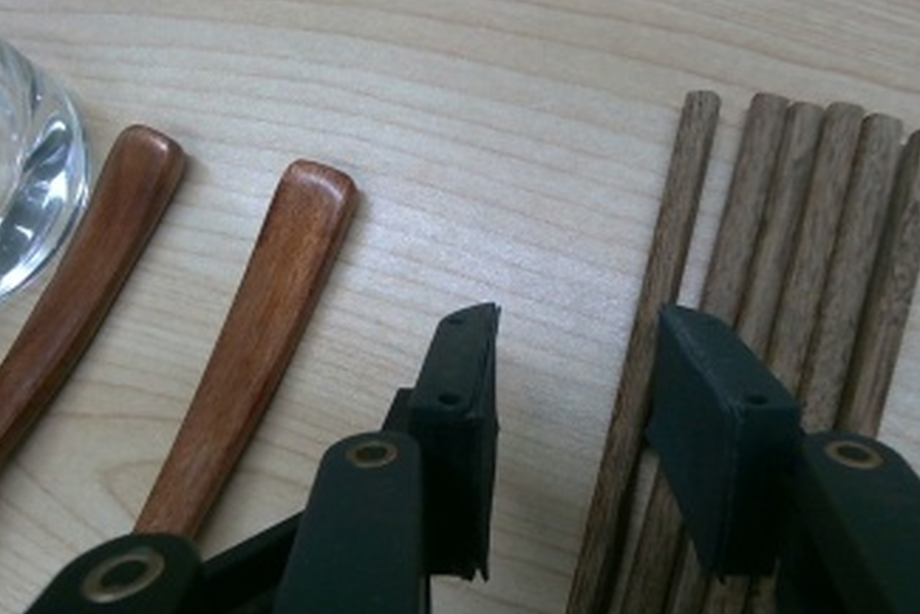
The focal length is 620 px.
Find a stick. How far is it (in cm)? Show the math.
Location: (145, 162)
Edges: (20, 334), (74, 365)
Size in pixels = √((74 - 20)² + (365 - 334)²) = 62 px
Real size ≈ 1.2 cm
Distance from the camera = focal length × real size / size in pixels = 620 × 1.2 / 62 = 12.0 cm
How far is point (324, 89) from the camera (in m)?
0.136
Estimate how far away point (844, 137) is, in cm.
11.7
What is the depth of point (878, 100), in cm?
12.5
